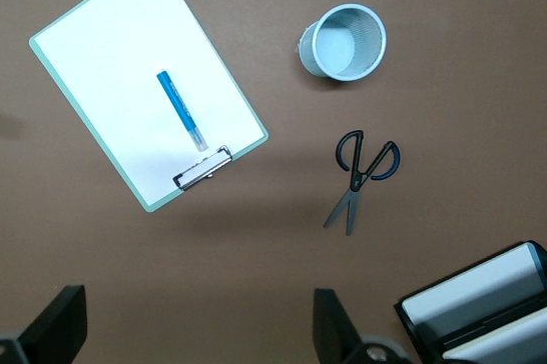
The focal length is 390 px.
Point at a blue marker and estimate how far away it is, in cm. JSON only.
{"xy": [164, 80], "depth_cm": 55.2}
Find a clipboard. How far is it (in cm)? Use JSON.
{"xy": [133, 30], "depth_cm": 55.4}
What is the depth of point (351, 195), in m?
0.594
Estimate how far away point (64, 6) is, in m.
0.550
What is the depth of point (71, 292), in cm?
14.1
